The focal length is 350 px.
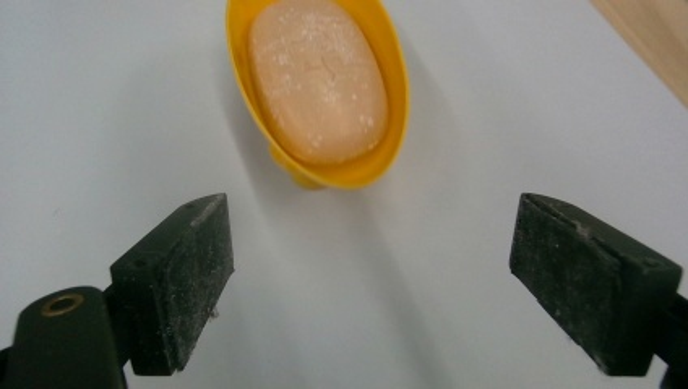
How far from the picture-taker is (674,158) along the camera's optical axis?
200mm

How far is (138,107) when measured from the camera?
199 mm

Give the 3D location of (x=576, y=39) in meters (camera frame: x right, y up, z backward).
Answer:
(0.150, 0.100, -0.225)

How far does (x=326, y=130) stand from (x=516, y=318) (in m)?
0.128

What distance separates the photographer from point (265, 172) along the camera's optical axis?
7.50 inches

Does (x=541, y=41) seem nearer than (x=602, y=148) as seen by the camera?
No

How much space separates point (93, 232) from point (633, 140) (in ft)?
0.986

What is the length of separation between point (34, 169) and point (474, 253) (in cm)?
23.5

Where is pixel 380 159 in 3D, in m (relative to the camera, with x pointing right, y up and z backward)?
(0.016, 0.015, -0.150)

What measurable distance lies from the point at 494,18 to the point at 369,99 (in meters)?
0.140

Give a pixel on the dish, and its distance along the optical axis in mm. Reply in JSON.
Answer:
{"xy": [396, 98], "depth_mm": 158}

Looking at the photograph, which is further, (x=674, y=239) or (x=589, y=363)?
(x=674, y=239)

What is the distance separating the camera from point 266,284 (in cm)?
17.2

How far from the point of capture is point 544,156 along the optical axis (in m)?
0.199

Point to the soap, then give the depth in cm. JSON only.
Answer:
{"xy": [317, 80], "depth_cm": 14.9}

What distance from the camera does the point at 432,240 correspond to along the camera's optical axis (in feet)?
0.596

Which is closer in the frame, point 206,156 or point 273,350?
point 273,350

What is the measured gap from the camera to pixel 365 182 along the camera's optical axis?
0.147 meters

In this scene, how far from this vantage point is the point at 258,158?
19.3 centimetres
